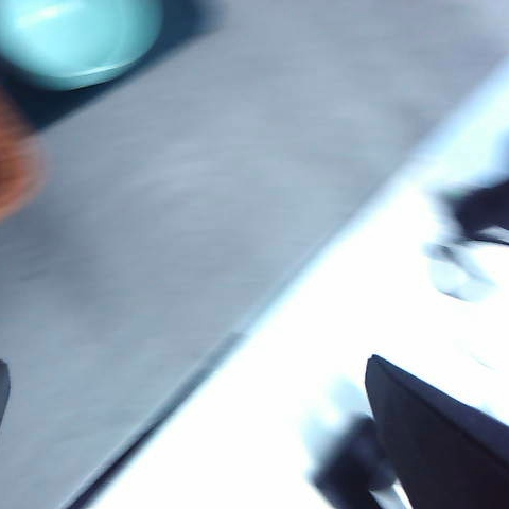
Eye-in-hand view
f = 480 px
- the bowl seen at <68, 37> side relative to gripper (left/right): left
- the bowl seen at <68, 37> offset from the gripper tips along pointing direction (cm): 38.9
